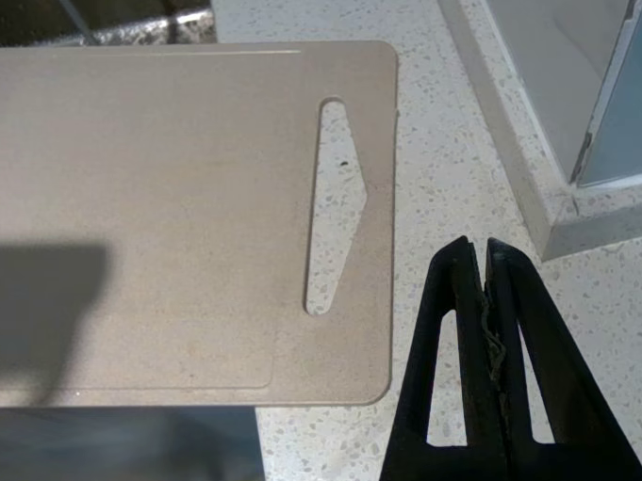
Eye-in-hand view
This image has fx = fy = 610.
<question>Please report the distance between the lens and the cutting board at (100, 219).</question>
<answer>38.9 centimetres</answer>
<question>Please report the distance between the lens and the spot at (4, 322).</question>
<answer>36.2 centimetres</answer>
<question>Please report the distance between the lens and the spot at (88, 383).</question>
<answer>33.9 centimetres</answer>
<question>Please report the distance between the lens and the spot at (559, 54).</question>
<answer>27.9 centimetres</answer>
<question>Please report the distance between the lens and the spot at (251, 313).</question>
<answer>34.6 centimetres</answer>
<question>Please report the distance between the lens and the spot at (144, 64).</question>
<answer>44.8 centimetres</answer>
